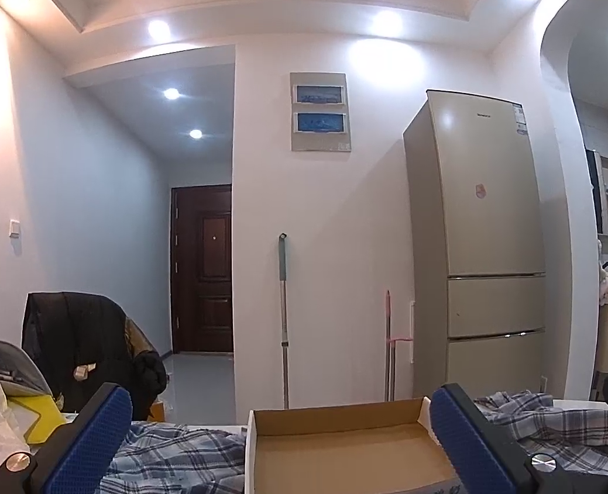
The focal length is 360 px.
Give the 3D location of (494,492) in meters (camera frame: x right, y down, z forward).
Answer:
(0.046, 0.055, 0.061)

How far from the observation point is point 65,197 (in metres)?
2.123

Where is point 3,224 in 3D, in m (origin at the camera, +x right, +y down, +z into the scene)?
(-1.625, -0.169, 1.452)

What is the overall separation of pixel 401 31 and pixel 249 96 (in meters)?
1.057

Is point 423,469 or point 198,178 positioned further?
point 198,178

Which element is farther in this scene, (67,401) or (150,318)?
(150,318)

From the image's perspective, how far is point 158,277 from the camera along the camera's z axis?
13.222ft

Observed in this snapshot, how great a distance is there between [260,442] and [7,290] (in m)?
1.889

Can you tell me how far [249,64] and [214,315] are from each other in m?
3.199

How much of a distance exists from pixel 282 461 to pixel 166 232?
4.389m

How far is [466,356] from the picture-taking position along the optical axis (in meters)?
1.331

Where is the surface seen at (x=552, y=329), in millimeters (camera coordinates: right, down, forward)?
(1343, 402, 1561)

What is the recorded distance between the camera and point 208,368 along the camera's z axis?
142.22 inches

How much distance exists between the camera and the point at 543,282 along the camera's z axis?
53.64 inches

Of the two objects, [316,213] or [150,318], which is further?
[150,318]

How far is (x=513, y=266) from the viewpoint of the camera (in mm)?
1364

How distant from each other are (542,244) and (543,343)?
1.476 feet

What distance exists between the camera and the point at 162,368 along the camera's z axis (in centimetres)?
140.3

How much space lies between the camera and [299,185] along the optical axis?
188.3 centimetres

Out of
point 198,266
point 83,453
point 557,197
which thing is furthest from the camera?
point 198,266

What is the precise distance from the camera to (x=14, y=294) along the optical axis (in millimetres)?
1524

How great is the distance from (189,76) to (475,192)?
215.2 cm

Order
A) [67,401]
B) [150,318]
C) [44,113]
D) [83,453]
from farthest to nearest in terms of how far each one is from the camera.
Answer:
1. [150,318]
2. [44,113]
3. [67,401]
4. [83,453]
